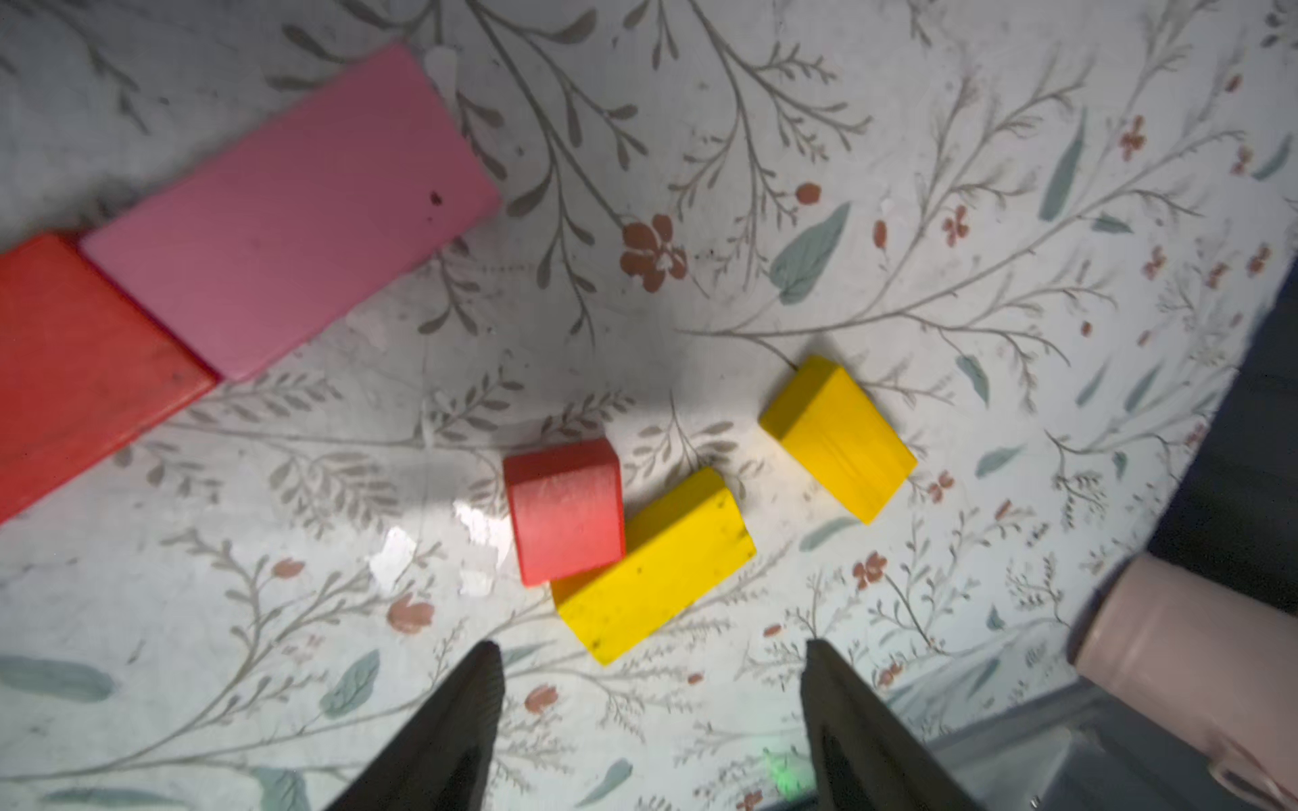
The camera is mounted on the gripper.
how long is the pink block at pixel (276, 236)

approximately 6 cm

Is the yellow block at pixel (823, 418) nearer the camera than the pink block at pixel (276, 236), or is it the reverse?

the pink block

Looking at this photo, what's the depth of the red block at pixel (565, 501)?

approximately 12 cm

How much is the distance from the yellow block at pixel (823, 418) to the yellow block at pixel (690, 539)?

approximately 5 cm

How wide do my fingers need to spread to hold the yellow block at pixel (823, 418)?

approximately 3 cm

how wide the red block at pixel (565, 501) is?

approximately 3 cm

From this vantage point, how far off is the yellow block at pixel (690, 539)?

approximately 14 cm

